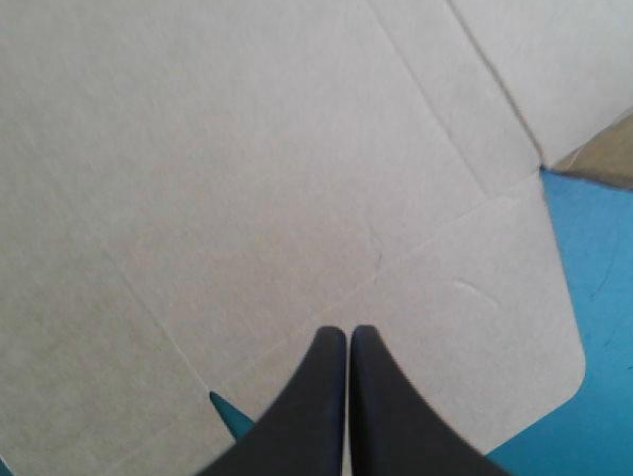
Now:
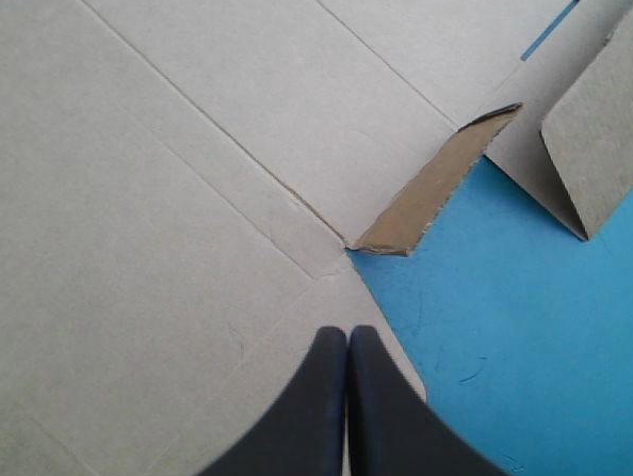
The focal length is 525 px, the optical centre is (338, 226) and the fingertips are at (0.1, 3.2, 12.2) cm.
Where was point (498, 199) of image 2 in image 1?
out of view
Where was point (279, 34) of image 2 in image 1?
out of view
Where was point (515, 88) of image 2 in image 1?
out of view
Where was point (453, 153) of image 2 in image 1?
out of view
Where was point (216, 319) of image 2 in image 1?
[357, 216]
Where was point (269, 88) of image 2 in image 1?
out of view
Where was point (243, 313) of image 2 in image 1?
[391, 217]
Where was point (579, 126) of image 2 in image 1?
out of view
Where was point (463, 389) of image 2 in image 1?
[629, 377]
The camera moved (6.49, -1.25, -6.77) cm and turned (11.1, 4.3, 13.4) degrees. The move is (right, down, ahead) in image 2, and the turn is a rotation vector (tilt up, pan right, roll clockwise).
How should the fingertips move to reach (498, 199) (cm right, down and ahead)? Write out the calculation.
In image 1: out of view, so can't triangulate
Estimated depth ≈ 32.2 cm
Right of the camera = (x - centre x) × depth / focal length = (498 - 338) × 32.2 / 525 = 9.8 cm
Down from the camera = (y - centre y) × depth / focal length = (199 - 226) × 32.2 / 525 = -1.7 cm
Offset = (right, down, depth) - fingertips = (9.8, -1.7, 32.2) - (0.1, 3.2, 12.2) = (9.7, -4.9, 20.0) cm
Between the fingers? no
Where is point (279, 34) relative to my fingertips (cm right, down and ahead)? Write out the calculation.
In image 1: out of view, so can't triangulate
Estimated depth ≈ 32.2 cm
Right of the camera ≈ -3.6 cm
Down from the camera ≈ -11.6 cm
Offset = (right, down, depth) - fingertips = (-3.6, -11.6, 32.2) - (0.1, 3.2, 12.2) = (-3.7, -14.8, 20.0) cm
Between the fingers? no
